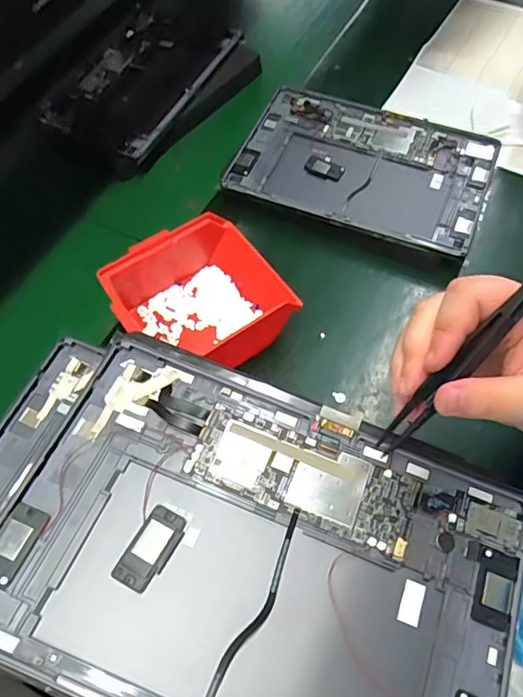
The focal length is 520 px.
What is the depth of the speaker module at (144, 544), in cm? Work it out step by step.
Edge pixels: (175, 512), (125, 587)
Physical size ~ 4.5 cm
Size in the image = sqrt((175 - 125)**2 + (587 - 512)**2) = 90 px
Distance = focal length * physical size / size in the image = 520 * 4.5 / 90 = 26.0 cm
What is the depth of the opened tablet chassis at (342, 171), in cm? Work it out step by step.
Edge pixels: (245, 139), (485, 204)
Physical size ~ 26.0 cm
Size in the image = sqrt((485 - 245)**2 + (204 - 139)**2) = 249 px
Distance = focal length * physical size / size in the image = 520 * 26.0 / 249 = 54.3 cm
